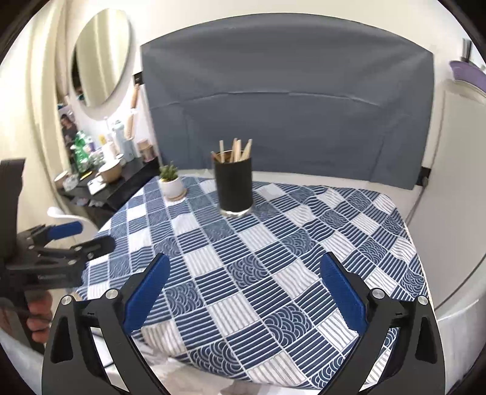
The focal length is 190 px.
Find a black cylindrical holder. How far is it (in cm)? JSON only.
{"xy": [233, 177], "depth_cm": 47.3}
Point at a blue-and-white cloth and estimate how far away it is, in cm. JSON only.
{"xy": [243, 306], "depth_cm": 31.9}
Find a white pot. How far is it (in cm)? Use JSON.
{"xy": [172, 188], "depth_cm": 59.7}
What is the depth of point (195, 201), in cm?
61.5
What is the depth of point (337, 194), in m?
0.577
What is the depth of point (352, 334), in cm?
23.4
